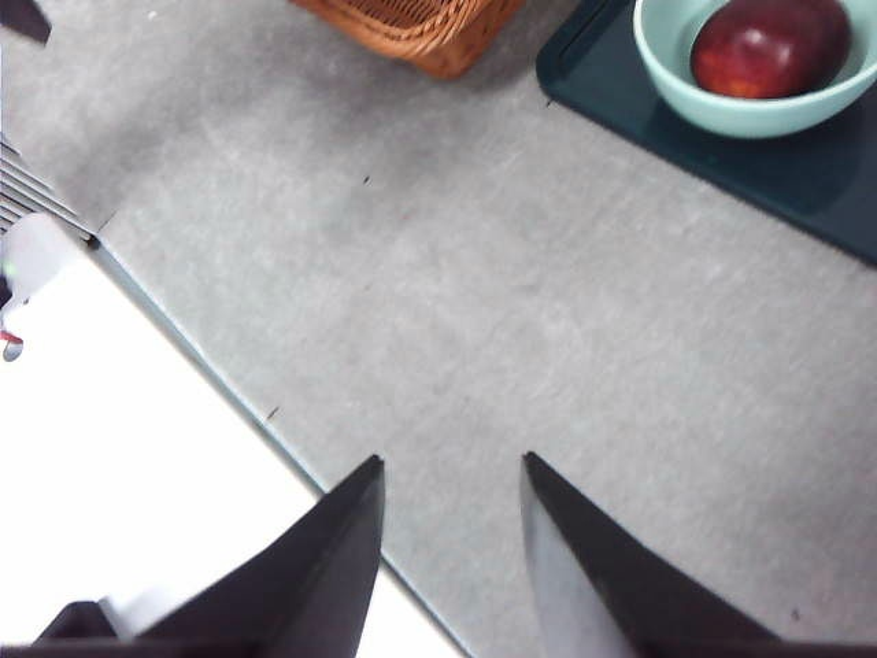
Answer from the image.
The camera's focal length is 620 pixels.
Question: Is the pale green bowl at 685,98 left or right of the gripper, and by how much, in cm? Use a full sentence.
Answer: The left/right gap between the gripper fingers and the pale green bowl at 685,98 measures 11 cm to the right.

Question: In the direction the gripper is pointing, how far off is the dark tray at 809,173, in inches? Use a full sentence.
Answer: The approach-axis offset between the TCP and the dark tray at 809,173 is 8 in.

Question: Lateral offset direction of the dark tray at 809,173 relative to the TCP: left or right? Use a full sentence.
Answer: Relative to the end effector, the dark tray at 809,173 falls on the right.

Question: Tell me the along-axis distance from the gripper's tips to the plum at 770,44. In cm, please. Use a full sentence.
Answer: Moving straight along its axis, the tool tip reaches the level of the plum at 770,44 after 20 cm.

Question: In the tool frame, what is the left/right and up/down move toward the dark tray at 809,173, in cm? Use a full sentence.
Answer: The gripper should go 18 cm to the right and 3 cm up.

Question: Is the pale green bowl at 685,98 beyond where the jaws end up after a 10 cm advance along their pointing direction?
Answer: yes

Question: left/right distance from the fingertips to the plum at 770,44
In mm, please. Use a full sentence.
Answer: The side offset from the fingertips to the plum at 770,44 works out to 143 mm to the right.

